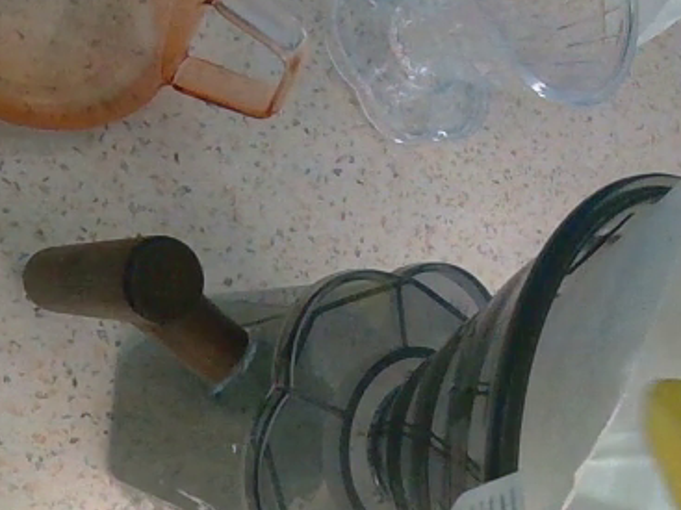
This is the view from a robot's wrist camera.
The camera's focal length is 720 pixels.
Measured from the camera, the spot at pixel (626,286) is 0.105 meters away.
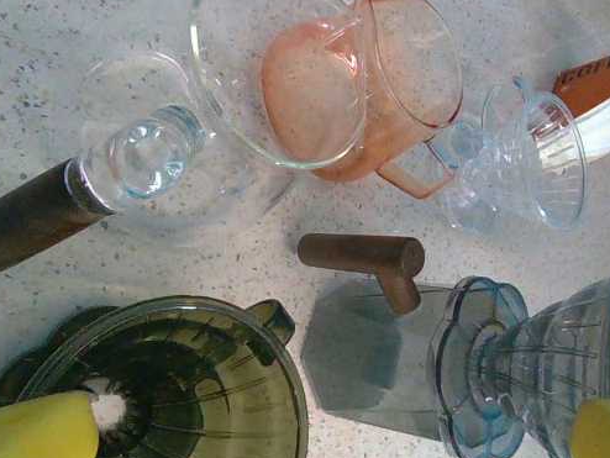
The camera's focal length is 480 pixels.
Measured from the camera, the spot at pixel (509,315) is 0.253 meters away.
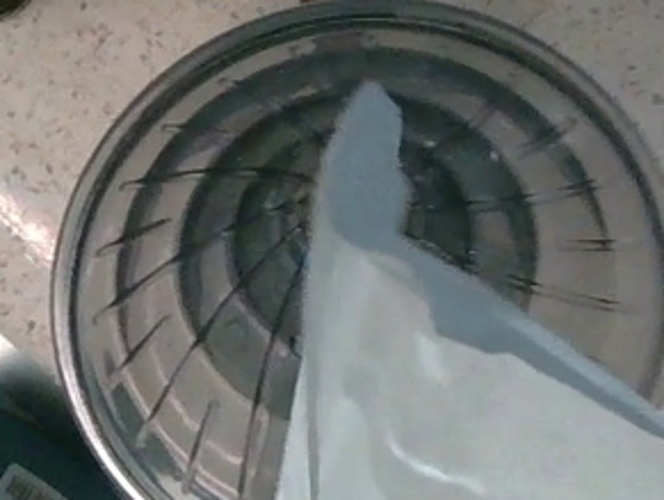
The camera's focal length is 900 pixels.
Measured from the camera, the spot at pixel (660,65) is 0.310 meters away.
